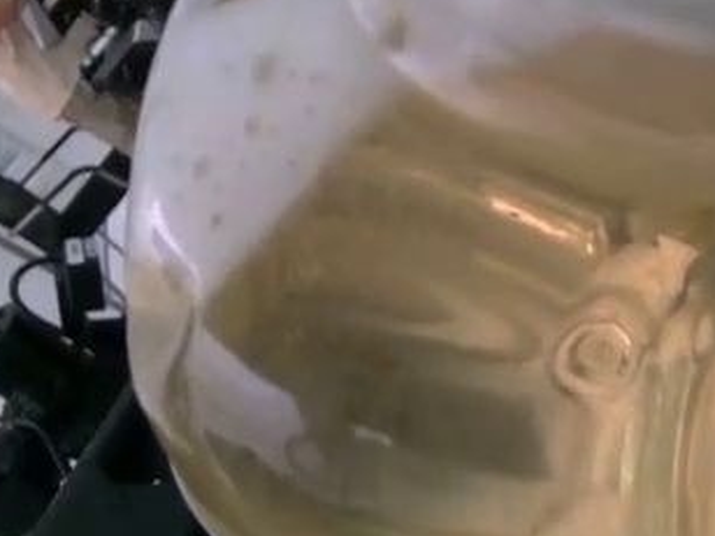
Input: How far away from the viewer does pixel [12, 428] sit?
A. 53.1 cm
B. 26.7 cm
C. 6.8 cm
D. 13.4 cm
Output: A
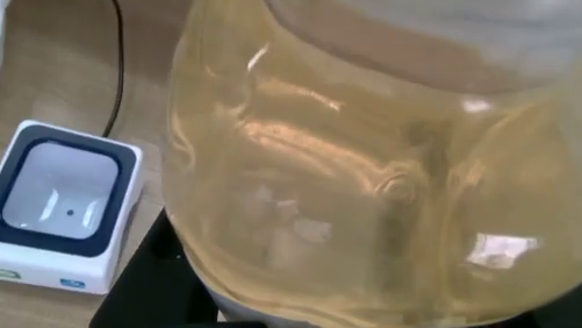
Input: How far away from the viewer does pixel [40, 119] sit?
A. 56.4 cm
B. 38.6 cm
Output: B
